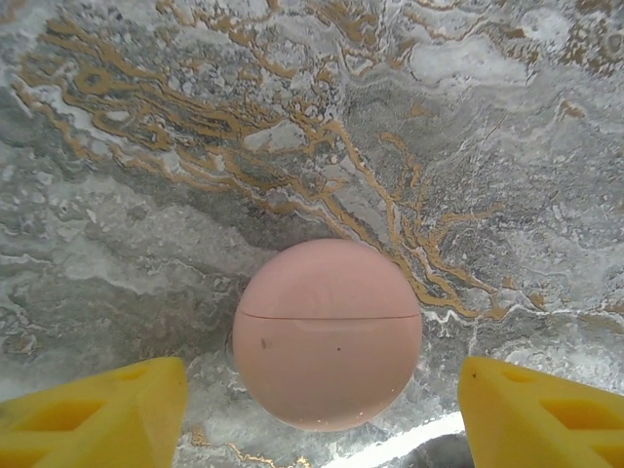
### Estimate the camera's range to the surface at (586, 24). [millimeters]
Roughly 123 mm.

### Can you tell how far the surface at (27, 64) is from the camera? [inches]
Roughly 3.7 in.

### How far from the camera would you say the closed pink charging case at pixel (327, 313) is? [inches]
About 3.6 in from the camera.

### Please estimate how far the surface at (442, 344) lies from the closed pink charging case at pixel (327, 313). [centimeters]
Around 5.0 cm.

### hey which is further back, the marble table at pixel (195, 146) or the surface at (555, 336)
I think the surface at (555, 336).

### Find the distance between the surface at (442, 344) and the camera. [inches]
It's 4.7 in away.

